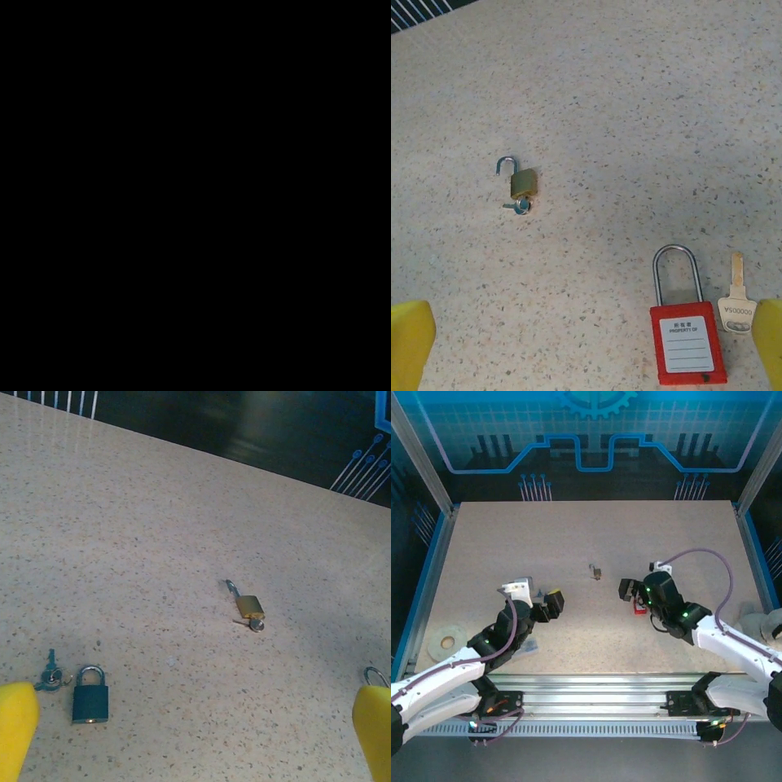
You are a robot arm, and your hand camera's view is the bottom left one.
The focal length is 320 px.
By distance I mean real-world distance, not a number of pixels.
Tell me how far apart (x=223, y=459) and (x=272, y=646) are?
0.392 metres

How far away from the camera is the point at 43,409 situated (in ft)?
1.532

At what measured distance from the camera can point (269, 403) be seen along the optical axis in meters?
0.535

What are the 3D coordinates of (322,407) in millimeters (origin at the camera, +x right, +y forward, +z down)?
(223, 556, -314)

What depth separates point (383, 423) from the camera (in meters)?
0.596

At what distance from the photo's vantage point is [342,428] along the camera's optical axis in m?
0.592

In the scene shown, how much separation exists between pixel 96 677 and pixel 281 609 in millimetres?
228

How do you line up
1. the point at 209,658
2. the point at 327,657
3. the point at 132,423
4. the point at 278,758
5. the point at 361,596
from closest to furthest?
the point at 278,758, the point at 209,658, the point at 327,657, the point at 361,596, the point at 132,423

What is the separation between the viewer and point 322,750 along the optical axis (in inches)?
11.03

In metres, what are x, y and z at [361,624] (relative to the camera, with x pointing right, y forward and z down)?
(0.221, 0.422, 0.050)

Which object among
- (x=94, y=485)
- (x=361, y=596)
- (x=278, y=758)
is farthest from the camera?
(x=361, y=596)

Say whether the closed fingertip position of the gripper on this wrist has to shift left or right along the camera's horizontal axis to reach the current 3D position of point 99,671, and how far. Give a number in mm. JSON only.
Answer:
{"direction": "left", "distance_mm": 74}

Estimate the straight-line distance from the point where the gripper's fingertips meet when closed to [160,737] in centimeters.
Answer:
16.5

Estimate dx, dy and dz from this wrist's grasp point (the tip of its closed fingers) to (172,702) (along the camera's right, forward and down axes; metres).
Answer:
(-0.018, 0.163, 0.060)

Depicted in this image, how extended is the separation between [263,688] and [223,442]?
1.484 feet

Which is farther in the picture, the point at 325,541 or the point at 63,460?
the point at 325,541

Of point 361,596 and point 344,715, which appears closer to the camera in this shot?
point 344,715

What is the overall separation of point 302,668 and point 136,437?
43.6 centimetres

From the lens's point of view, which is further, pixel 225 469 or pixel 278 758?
pixel 225 469

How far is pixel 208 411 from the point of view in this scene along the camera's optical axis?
20.77 inches

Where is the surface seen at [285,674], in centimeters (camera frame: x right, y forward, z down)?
(9.0, 32.0, 8.8)

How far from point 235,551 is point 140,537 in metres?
0.128

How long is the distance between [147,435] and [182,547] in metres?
0.270

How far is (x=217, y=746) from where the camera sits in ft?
0.813

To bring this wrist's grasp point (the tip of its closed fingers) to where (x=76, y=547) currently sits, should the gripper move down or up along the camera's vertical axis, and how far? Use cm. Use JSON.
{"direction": "up", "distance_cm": 7.4}

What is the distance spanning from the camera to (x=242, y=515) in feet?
1.592

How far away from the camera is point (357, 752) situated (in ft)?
0.958
